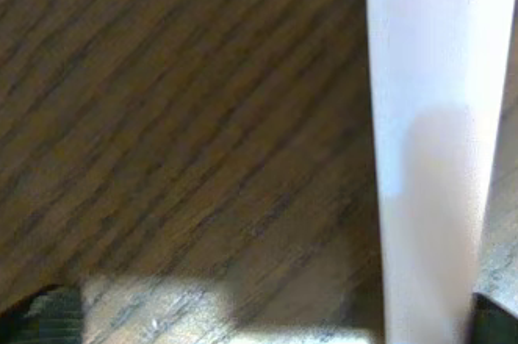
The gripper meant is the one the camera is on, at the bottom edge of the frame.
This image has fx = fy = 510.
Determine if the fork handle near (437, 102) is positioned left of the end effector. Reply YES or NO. NO
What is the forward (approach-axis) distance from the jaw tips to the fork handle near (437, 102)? 0.6 cm
